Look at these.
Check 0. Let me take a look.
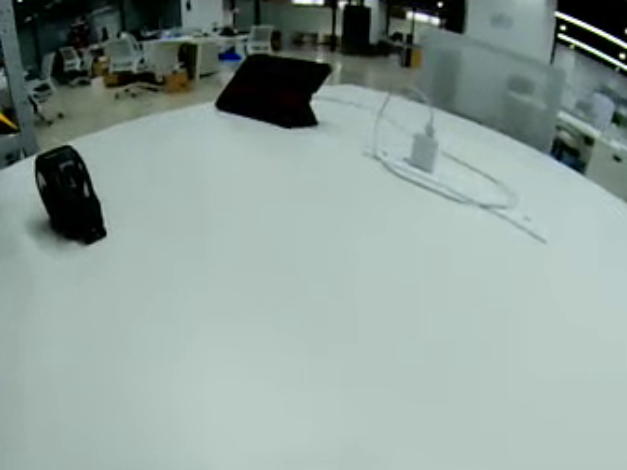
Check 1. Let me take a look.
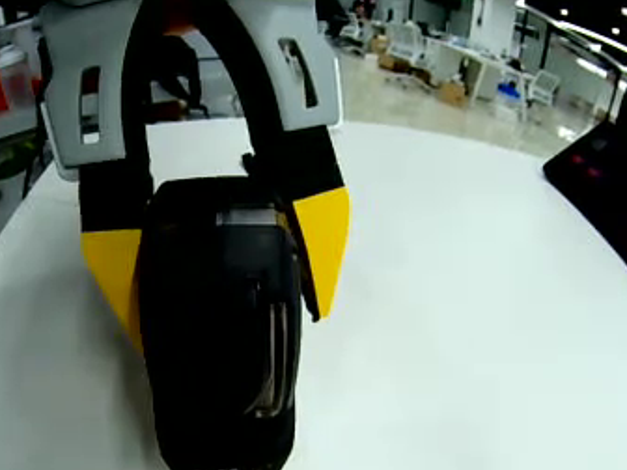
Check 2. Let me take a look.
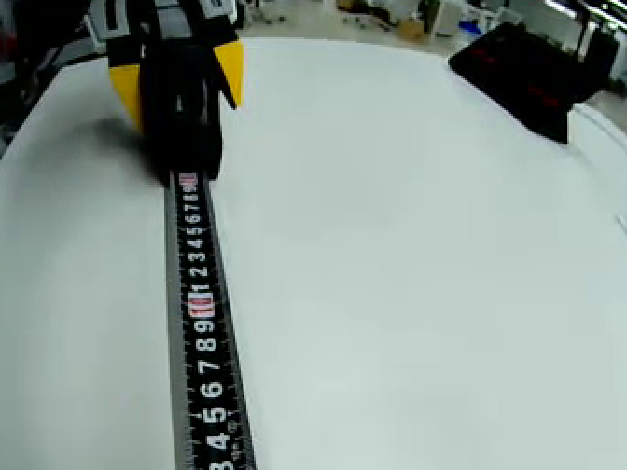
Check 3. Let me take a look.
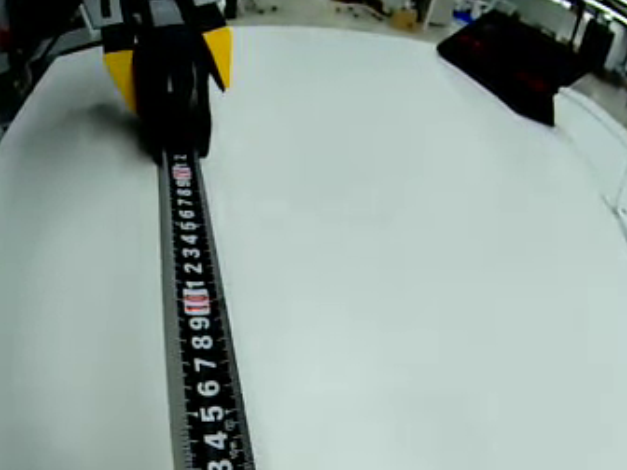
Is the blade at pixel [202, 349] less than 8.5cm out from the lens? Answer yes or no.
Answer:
no
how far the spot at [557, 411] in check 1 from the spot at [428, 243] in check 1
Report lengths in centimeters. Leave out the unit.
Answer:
13.1
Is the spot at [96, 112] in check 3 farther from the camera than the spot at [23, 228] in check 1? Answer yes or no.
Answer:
yes
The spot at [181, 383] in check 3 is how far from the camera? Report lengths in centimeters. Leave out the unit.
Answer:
13.1
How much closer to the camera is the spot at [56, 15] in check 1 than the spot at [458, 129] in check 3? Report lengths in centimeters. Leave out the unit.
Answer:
22.8
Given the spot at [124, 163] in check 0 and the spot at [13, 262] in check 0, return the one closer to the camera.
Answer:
spot at [13, 262] in check 0
